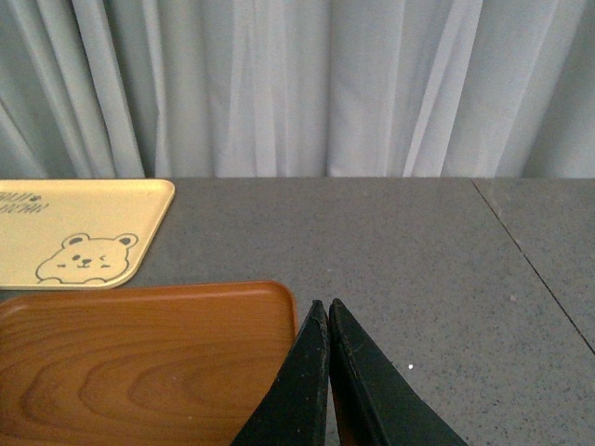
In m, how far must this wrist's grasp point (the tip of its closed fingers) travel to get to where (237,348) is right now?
0.266

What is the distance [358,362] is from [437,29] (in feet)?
1.610

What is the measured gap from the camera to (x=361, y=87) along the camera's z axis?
0.498 m

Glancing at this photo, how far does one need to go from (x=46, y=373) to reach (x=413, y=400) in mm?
368

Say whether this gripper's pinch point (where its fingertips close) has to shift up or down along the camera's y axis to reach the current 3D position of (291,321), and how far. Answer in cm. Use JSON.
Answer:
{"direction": "down", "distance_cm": 7.1}

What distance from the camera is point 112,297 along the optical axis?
39.1cm

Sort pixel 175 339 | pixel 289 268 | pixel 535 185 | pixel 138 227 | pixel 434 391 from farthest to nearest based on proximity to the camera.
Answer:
pixel 535 185, pixel 138 227, pixel 289 268, pixel 175 339, pixel 434 391

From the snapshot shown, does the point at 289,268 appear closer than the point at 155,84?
Yes

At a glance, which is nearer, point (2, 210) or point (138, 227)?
point (138, 227)

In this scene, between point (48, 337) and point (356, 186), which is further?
point (356, 186)

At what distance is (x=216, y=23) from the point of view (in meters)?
0.462

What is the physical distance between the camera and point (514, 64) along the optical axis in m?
0.482

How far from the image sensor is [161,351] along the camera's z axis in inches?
13.41

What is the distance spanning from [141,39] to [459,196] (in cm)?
50.2

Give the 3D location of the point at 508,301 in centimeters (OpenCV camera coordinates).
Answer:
(22.6, 8.0, 39.5)

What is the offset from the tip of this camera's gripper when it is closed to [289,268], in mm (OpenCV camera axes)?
(-18, 25, 335)

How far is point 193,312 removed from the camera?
378mm

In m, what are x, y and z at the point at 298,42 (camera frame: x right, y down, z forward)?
(0.001, -0.251, 0.499)

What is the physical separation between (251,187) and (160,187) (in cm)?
14.1

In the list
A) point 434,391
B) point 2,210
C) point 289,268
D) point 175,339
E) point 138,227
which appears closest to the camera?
point 434,391

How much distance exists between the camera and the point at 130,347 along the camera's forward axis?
0.344 m

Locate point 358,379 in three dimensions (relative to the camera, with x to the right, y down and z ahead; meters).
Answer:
(0.011, 0.029, 0.070)

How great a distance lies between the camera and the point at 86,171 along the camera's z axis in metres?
0.602

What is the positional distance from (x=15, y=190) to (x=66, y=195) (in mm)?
89

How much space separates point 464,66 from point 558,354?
35.6cm

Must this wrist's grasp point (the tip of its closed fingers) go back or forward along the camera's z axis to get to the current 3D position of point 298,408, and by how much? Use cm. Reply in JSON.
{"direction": "back", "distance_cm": 3.8}

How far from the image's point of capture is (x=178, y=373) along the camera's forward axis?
32.3 centimetres
